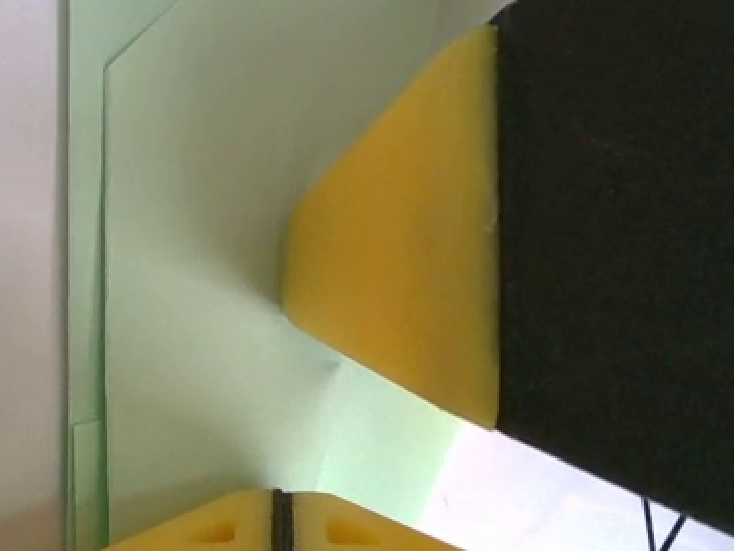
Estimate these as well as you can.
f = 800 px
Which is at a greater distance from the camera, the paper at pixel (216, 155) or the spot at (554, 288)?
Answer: the paper at pixel (216, 155)
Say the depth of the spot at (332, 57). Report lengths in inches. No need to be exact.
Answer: approx. 5 inches
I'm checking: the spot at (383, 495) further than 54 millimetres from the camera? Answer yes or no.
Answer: yes
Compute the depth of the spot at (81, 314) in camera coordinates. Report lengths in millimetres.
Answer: approx. 86 millimetres
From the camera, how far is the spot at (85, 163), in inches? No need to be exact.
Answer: approx. 3 inches
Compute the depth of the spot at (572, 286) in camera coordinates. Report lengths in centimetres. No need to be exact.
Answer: approx. 7 centimetres
